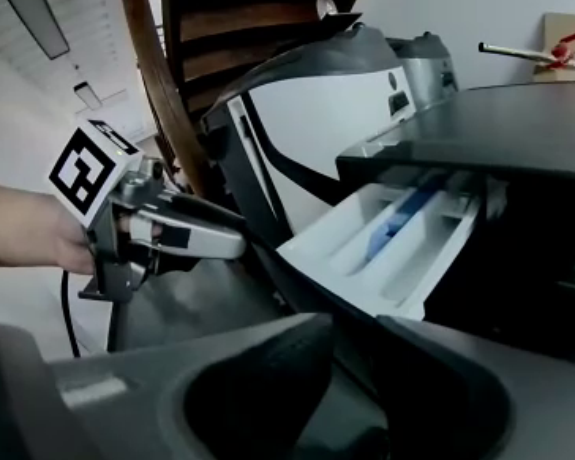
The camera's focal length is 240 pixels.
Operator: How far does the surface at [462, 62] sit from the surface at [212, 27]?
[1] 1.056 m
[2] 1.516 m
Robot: [2]
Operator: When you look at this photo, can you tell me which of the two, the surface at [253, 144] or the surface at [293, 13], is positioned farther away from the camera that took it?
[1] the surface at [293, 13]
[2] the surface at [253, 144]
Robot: [1]
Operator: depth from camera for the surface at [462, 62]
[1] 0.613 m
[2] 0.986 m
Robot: [2]
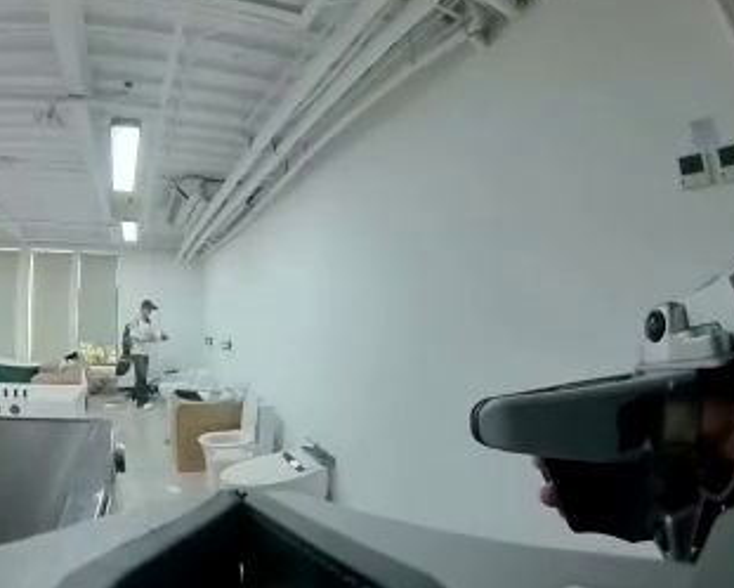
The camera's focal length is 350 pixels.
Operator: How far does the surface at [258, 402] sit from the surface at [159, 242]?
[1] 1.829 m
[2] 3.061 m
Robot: [2]
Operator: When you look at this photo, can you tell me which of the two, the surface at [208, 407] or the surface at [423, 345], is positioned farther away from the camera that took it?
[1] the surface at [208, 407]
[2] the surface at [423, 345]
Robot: [1]
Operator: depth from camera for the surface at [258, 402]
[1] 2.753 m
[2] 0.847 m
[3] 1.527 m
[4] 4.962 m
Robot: [1]
